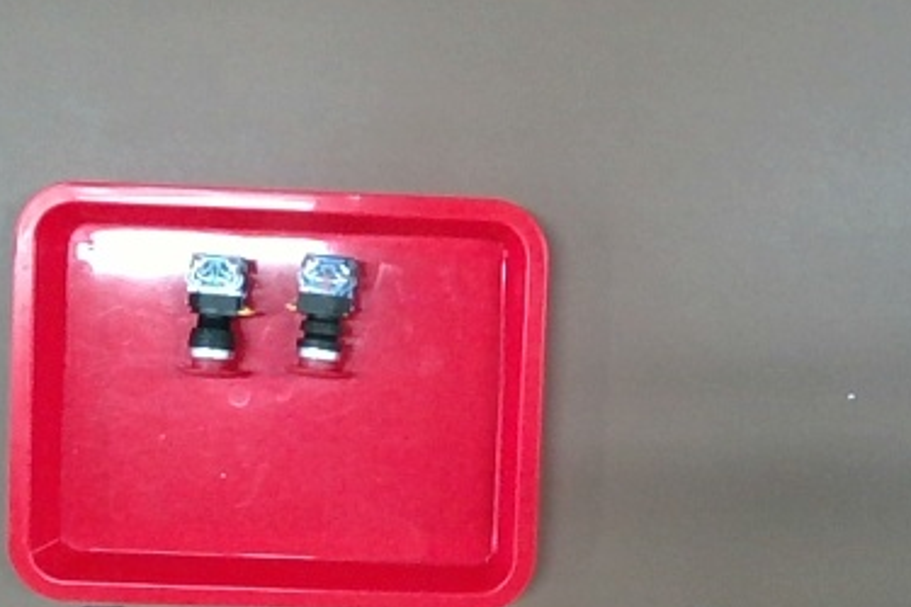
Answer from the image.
Checking: how far is the red tray @ (x=268, y=484) from my camera right now (inches)? Leave out the unit.
24.4
I'm wondering whether the red tray @ (x=268, y=484) is less wide than 30 inches. Reply YES or NO.
YES
